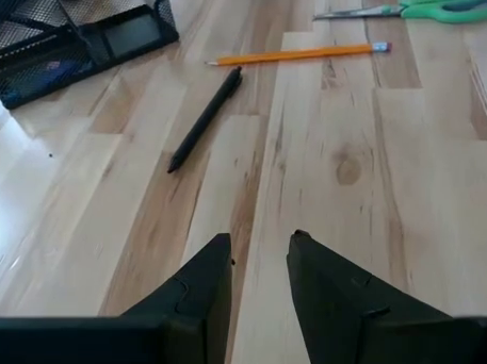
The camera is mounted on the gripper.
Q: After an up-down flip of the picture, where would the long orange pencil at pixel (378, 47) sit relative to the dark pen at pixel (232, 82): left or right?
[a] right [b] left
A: a
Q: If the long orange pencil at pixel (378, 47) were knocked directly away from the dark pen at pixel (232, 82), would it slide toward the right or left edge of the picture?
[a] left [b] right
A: b
